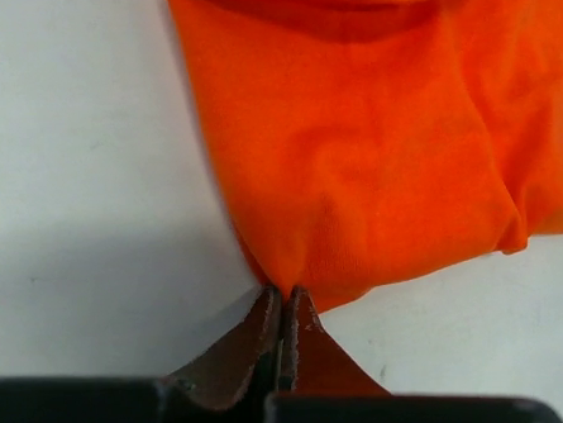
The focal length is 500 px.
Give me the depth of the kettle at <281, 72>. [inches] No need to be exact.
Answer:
Not visible.
Say the depth of the orange t-shirt at <411, 120>. [inches] No need to be exact.
Answer:
About 7 inches.
